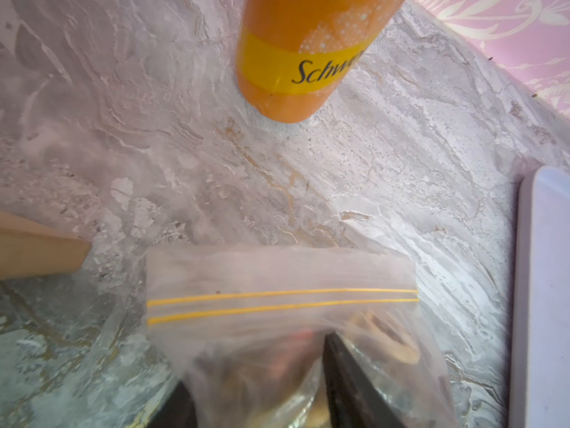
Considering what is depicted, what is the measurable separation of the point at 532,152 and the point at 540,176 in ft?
0.100

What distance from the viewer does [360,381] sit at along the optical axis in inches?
2.79

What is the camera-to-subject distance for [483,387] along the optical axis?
7.38 inches

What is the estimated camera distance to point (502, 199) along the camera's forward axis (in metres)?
0.230

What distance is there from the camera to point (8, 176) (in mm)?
112

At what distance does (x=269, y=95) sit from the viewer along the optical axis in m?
0.135

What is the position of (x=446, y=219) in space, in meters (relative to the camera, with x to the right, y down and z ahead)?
(0.132, 0.004, 0.203)

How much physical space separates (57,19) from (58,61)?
26mm

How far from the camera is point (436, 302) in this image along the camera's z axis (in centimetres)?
18.6

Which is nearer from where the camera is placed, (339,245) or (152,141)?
(152,141)

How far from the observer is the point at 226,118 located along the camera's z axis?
0.154 meters

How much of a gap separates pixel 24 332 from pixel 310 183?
0.549ft

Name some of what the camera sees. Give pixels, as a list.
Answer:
- ziploc bag [279,273]

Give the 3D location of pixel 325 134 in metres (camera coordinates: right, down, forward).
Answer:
(0.029, -0.055, 0.178)

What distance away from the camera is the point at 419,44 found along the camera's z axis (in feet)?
0.748

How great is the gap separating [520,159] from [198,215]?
308 mm

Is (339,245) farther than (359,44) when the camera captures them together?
Yes

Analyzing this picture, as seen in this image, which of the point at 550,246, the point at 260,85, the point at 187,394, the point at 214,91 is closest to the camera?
the point at 187,394
